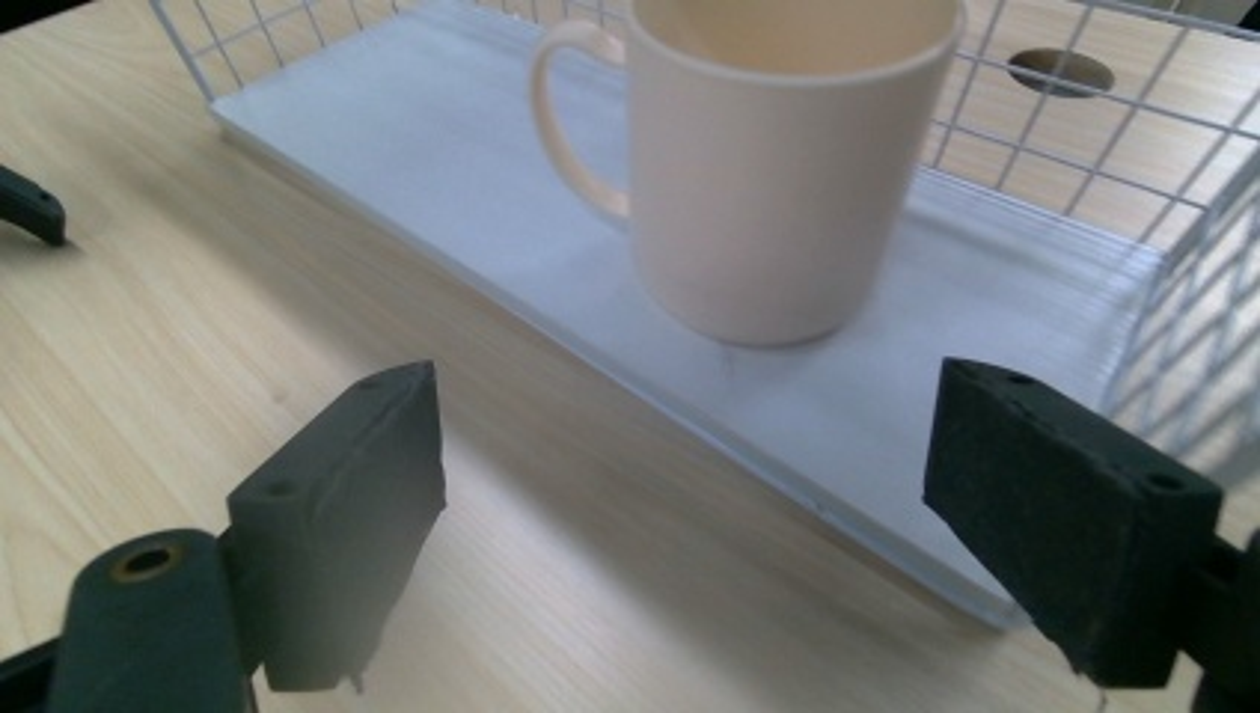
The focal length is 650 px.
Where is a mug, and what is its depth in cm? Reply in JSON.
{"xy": [774, 179], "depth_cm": 15.6}
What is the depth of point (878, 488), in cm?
17.4
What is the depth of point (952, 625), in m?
0.167
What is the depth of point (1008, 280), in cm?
22.1
